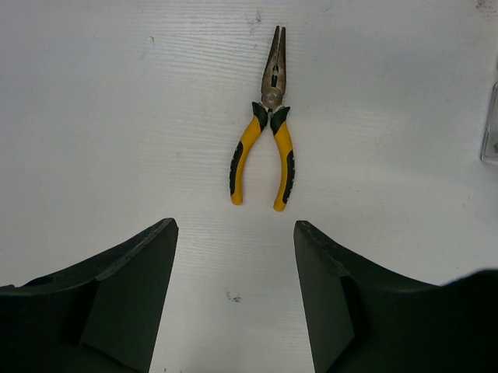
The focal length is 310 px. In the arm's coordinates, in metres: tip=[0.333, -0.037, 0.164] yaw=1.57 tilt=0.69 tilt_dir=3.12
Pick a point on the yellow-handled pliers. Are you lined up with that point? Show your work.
Yellow-handled pliers: at (270, 106)
Going straight down, the gripper lands at: (239, 182)
Gap right in the picture: about 0.028 m
Gap up in the picture: about 0.068 m
Picture right, in the arm's axes = (cos(yaw), sin(yaw)) = (cos(1.57), sin(1.57)) = (0.001, 1.000)
Picture up, in the arm's axes = (-sin(yaw), cos(yaw)) = (-1.000, 0.001)
Move = gap right * picture right + gap up * picture up = 0.028 * (0.001, 1.000) + 0.068 * (-1.000, 0.001) = (-0.068, 0.028) m
Goal = tip + move = (0.333, -0.037) + (-0.068, 0.028) = (0.265, -0.009) m
Length of the move = sqrt((-0.068)^2 + 0.028^2) = 0.074 m
Lined up (within 0.02 m)? 0.074 >= 0.02, so no
